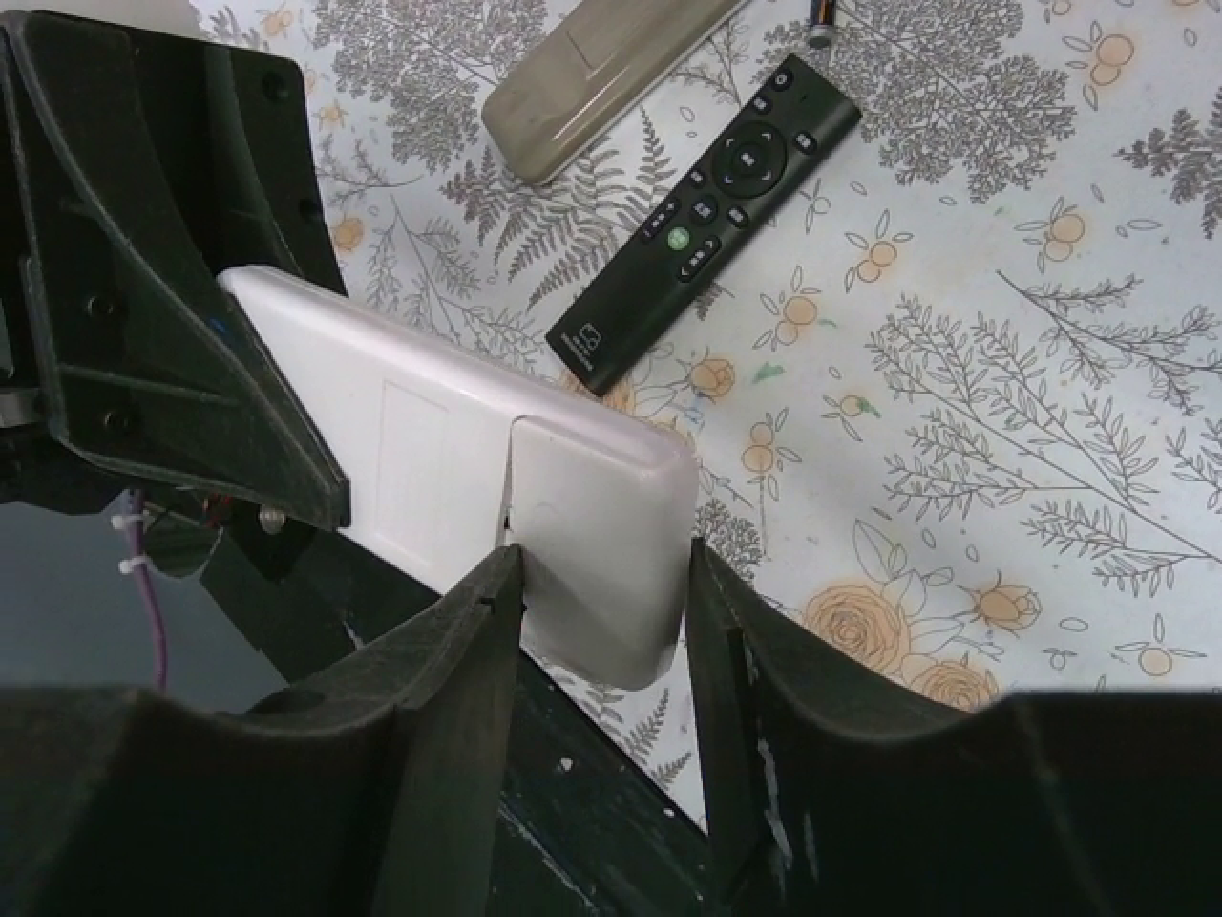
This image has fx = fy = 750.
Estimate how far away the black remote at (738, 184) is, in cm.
28.9
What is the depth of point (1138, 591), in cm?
24.9
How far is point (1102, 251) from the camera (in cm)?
25.3
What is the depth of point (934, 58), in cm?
27.5
